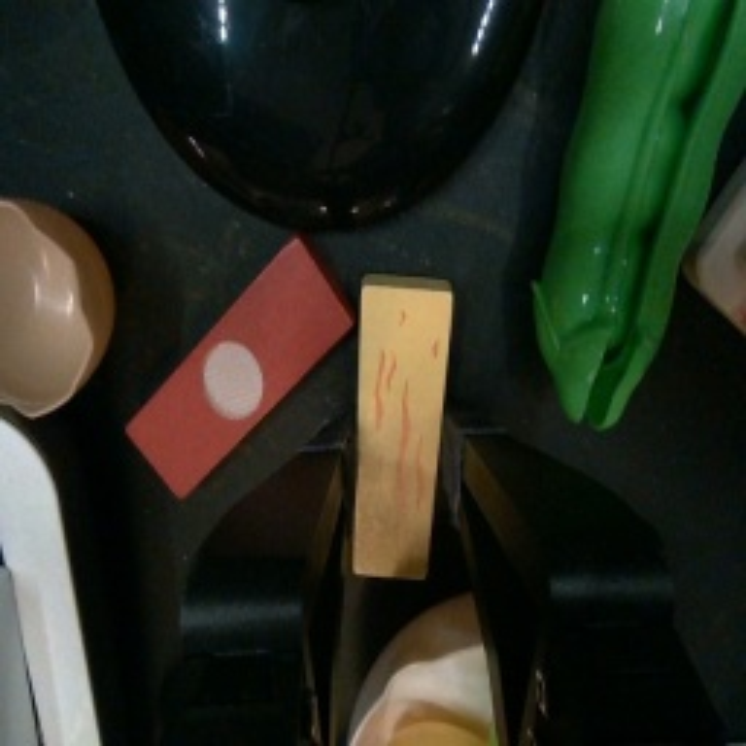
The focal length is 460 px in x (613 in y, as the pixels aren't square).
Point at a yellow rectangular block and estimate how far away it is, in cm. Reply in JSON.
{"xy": [406, 322], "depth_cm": 12.7}
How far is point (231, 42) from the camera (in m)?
0.110
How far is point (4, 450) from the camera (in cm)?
12.4
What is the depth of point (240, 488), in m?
0.161
